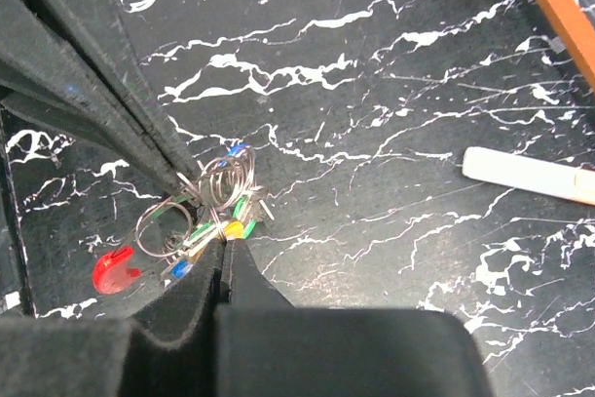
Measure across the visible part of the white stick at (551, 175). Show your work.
Real size: about 2.4 cm
Edge pixels: (547, 195), (554, 163)
Size in pixels = sqrt((554 - 547)^2 + (195 - 163)^2) = 33 px
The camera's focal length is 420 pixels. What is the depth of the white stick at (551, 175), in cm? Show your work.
Depth = focal length * real size / size in pixels = 420 * 2.4 / 33 = 30.5 cm
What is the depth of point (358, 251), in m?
0.30
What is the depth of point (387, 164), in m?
0.32
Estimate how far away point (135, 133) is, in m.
0.13
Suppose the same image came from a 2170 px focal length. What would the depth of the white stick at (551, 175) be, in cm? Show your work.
Depth = focal length * real size / size in pixels = 2170 * 2.4 / 33 = 157.8 cm
